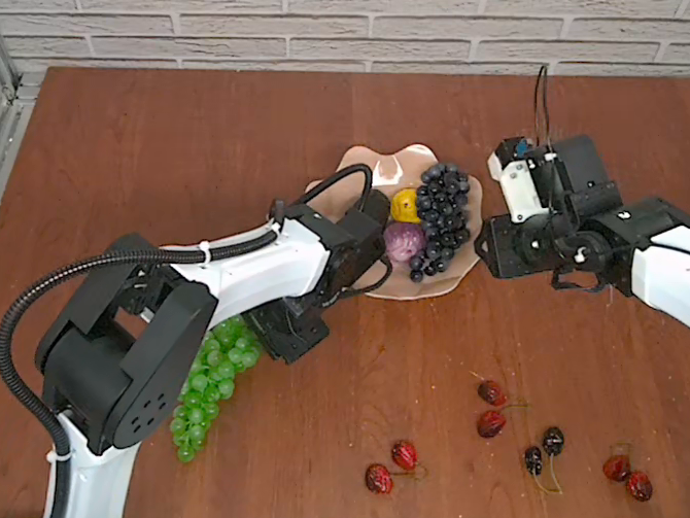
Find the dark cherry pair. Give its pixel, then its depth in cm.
(553, 439), 84.9 cm
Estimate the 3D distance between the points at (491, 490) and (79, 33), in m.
0.90
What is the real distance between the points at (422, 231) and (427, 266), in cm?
4.7
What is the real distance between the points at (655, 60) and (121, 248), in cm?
103.6
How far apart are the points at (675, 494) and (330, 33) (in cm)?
79.5
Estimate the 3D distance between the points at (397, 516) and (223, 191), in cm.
49.7
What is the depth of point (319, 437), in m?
0.88
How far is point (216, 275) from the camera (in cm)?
56.4
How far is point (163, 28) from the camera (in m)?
1.21
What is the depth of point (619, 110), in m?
1.24
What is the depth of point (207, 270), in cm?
56.3
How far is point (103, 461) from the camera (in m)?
0.55
